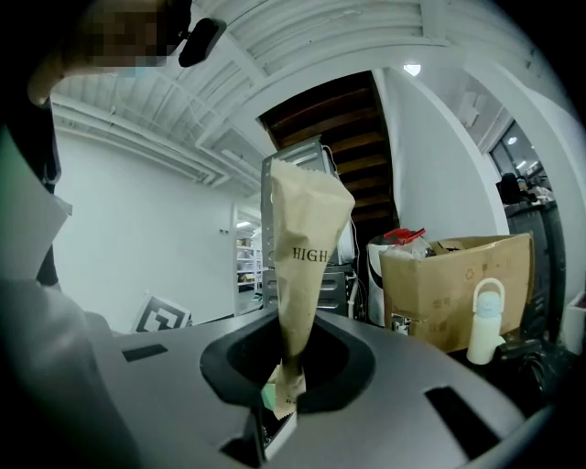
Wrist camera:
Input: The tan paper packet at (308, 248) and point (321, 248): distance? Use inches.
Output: Straight line: 0.3 in.
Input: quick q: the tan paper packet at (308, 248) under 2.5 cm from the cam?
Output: No
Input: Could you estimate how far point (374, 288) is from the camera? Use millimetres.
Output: Its depth is about 1120 mm.
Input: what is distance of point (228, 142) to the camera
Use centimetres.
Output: I'd say 150.7 cm.
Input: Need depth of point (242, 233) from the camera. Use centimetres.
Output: That's 386.8 cm.
